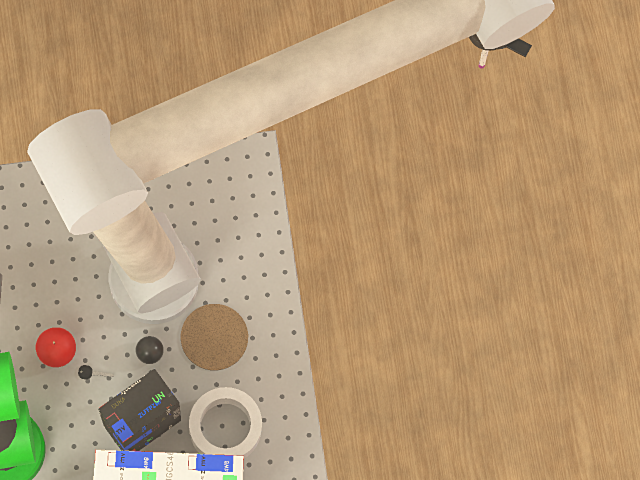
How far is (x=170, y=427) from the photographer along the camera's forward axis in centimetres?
298.7

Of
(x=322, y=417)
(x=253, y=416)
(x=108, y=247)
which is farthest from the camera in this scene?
(x=322, y=417)

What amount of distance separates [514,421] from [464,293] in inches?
10.57

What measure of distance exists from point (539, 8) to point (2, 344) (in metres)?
1.031

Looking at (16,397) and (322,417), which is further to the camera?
(322,417)

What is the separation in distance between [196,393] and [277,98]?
74.2 cm

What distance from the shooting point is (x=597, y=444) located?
379.3 cm

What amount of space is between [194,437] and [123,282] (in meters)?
0.255

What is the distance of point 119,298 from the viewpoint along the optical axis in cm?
300.6

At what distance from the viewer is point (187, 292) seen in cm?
297.0

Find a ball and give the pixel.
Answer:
(149, 350)

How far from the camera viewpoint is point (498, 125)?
3949 millimetres

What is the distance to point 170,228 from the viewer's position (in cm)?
293.0

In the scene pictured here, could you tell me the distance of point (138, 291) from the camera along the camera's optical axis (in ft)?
9.498

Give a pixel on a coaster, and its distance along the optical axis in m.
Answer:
(214, 337), 3.030 m

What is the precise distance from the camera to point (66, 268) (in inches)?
120.07

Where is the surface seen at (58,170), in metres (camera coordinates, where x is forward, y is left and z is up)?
(2.334, 0.310, 0.082)

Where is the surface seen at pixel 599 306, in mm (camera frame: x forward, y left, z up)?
(3863, -548, -130)

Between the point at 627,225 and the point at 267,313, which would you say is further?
the point at 627,225
